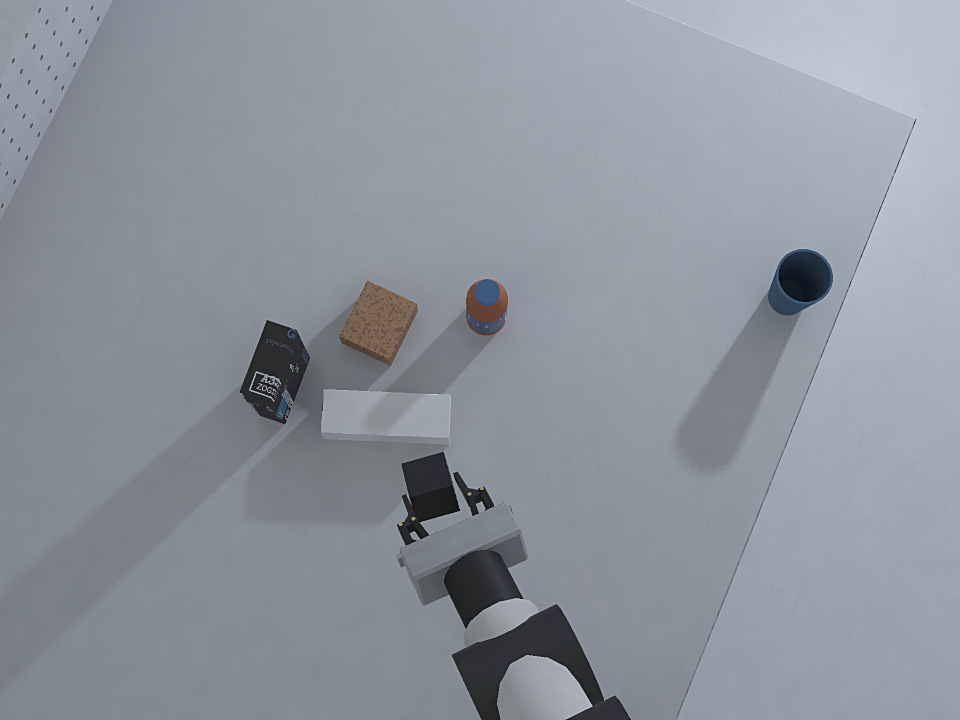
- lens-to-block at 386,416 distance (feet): 6.4
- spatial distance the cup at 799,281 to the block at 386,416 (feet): 1.8
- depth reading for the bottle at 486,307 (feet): 6.2
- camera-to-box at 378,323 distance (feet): 6.5
